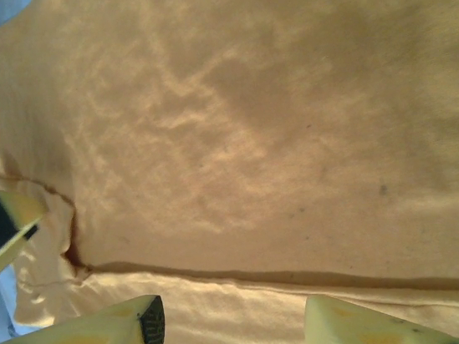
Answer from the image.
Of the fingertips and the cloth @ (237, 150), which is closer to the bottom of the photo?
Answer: the fingertips
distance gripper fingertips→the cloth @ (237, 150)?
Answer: approximately 9.6 centimetres
